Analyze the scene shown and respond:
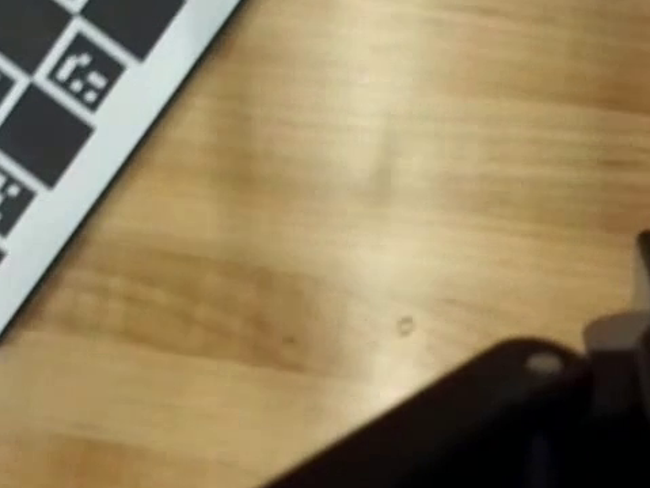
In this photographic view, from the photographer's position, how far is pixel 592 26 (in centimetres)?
23.4

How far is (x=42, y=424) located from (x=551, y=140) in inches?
6.09

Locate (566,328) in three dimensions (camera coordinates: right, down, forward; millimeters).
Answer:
(61, 22, 248)

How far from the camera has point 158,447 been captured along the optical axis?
0.28 meters

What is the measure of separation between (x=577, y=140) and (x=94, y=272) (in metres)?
0.13

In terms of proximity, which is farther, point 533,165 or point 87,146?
point 87,146

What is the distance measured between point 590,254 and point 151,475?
13.1 cm

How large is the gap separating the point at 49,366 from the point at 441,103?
0.410 ft

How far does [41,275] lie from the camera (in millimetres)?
273

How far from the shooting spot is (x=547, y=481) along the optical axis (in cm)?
11.9

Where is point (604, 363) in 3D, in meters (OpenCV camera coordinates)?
(0.036, 0.016, 0.127)

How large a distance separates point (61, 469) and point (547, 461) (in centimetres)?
19.8

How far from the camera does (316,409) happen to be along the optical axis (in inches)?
10.54

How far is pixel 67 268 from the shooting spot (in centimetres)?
27.7

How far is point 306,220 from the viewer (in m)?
0.26

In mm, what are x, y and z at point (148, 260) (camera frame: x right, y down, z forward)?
(-44, 4, 271)

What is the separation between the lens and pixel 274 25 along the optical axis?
0.830 ft

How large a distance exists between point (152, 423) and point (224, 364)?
0.03 m

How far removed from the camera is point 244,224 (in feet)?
0.86

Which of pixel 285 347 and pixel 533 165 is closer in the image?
pixel 533 165
